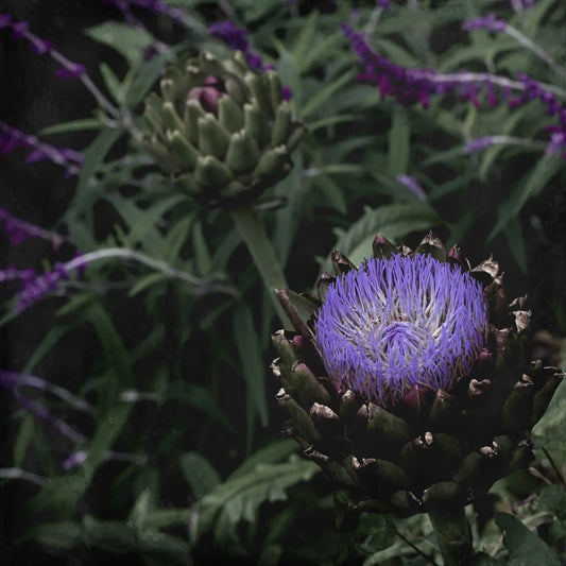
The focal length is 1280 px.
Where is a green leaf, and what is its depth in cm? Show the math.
Position in the image: (251, 364)
Edges: (241, 304), (249, 440)
Size in the image = √((249 − 241)² + (440 − 304)²) = 136 px
Actual size ≈ 9.2 cm
Distance from the camera = focal length × actual size ÷ size in the image = 1280 × 9.2 ÷ 136 = 86.6 cm
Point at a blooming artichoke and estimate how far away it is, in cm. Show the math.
Position in the image: (410, 378)
Edges: (321, 278), (503, 476)
Size in the image = √((503 − 321)² + (476 − 278)²) = 269 px
Actual size ≈ 11.2 cm
Distance from the camera = focal length × actual size ÷ size in the image = 1280 × 11.2 ÷ 269 = 53.3 cm
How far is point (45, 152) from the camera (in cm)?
89.6
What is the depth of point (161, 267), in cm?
87.5
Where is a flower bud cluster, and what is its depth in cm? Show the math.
Position in the image: (221, 129)
Edges: (165, 72), (276, 182)
Size in the image = √((276 − 165)² + (182 − 72)²) = 156 px
Actual size ≈ 8.8 cm
Distance from the camera = focal length × actual size ÷ size in the image = 1280 × 8.8 ÷ 156 = 72.2 cm
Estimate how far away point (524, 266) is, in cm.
80.6
